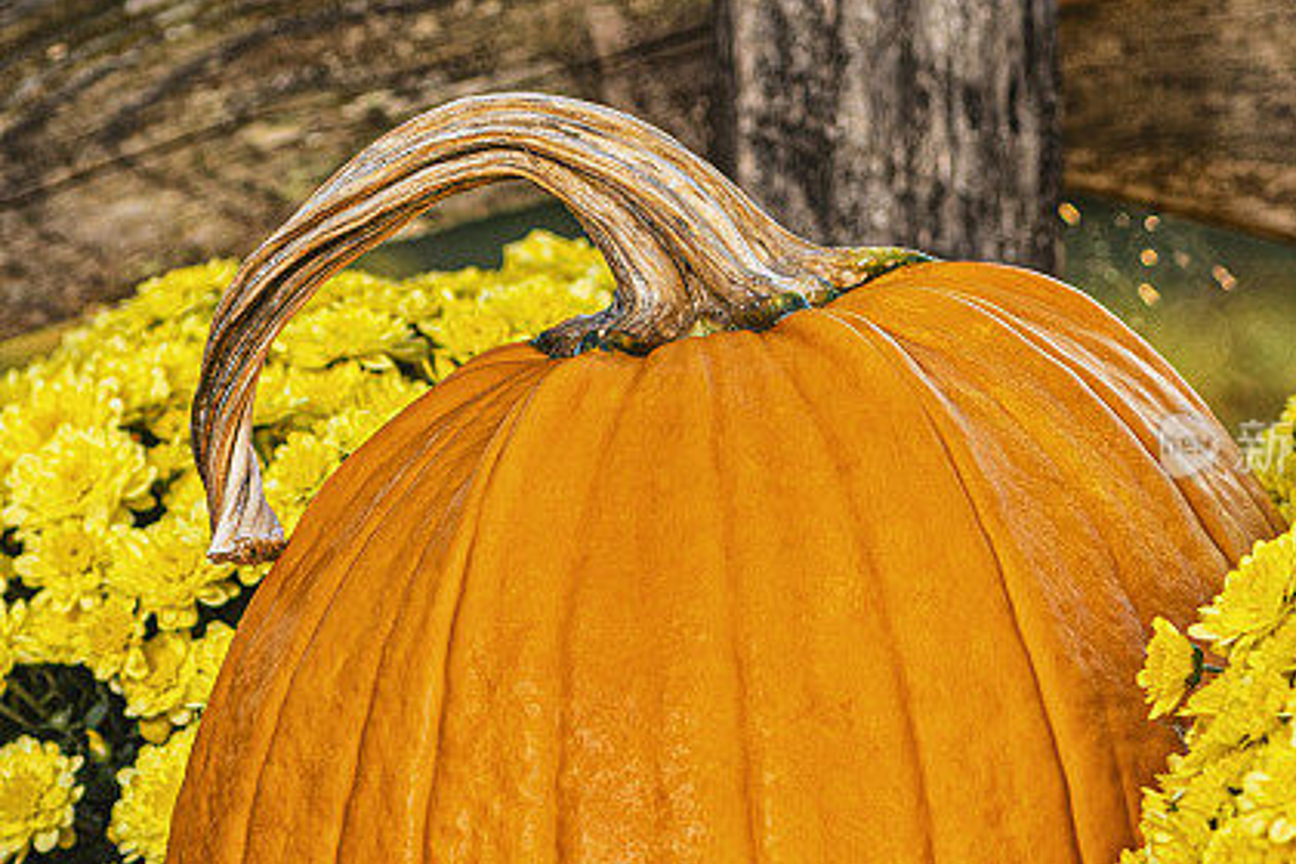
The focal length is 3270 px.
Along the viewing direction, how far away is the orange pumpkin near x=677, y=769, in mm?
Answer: 966 mm.
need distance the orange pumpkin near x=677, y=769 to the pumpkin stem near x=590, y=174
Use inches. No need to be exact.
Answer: 9 in.
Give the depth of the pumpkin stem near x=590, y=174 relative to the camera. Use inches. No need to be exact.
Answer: 42 in.
